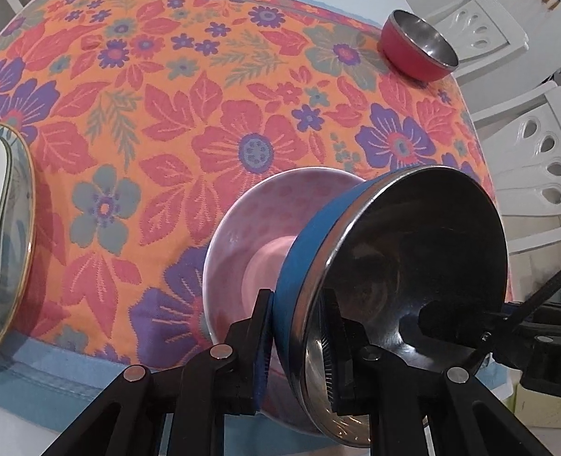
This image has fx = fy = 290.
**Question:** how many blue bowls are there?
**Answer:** There is one blue bowl.

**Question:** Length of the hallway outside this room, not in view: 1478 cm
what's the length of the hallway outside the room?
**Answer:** 1478 cm

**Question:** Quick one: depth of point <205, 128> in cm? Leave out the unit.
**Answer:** 22.3

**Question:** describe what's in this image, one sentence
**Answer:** A black gripper holds a tilted blue bowl with a shiny metal interior over a pink bowl on a table with an orange flowered cloth, with a small red bowl farther back.

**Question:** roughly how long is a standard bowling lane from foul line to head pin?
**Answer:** It's about 18.3 m (60 ft) from the foul line to the head pin.

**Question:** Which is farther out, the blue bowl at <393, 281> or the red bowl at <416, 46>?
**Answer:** red bowl

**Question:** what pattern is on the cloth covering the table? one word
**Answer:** Floral

